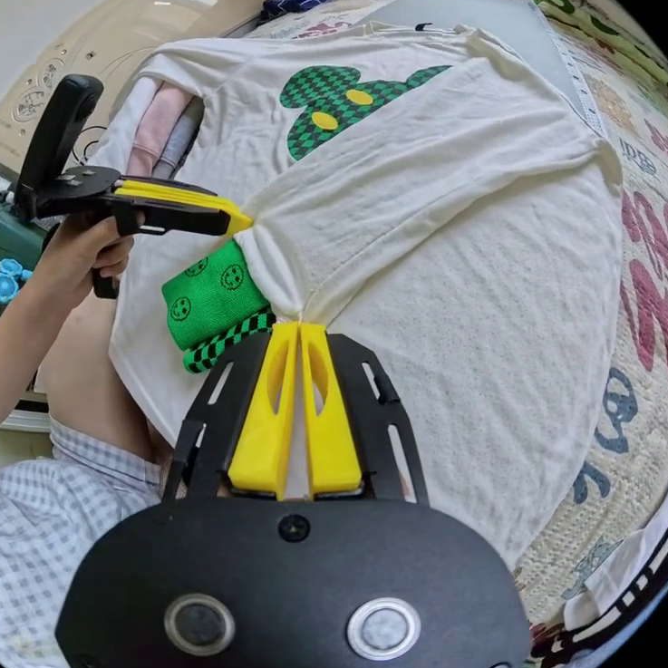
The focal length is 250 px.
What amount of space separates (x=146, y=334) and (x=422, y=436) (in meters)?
0.419

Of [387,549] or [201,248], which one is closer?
[387,549]

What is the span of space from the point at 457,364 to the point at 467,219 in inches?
5.85

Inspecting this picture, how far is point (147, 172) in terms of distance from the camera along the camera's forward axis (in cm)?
42.9

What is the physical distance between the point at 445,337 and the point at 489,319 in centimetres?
4.6

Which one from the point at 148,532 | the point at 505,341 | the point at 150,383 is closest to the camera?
the point at 148,532

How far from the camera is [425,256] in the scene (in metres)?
0.242

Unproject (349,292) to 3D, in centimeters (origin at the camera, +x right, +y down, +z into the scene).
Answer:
(1.6, -4.2, 25.7)

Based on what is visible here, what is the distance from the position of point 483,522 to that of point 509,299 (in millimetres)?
204

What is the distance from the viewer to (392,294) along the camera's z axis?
245 millimetres

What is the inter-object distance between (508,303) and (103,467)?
2.613ft

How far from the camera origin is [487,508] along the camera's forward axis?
0.178m

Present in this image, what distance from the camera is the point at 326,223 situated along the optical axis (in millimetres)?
276

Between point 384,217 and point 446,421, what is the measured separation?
0.211m

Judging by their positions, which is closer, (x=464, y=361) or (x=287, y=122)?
(x=464, y=361)

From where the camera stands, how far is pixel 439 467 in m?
0.200

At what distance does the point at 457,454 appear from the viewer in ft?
0.650

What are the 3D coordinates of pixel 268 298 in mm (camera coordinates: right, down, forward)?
(-71, -39, 271)

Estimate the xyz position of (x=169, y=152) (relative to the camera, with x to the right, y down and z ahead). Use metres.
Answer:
(-0.387, -0.452, 0.441)

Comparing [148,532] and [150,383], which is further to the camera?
[150,383]

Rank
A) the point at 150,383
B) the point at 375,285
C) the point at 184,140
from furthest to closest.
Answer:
the point at 184,140 → the point at 150,383 → the point at 375,285

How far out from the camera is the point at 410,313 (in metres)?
0.236

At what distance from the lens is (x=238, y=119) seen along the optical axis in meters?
0.419
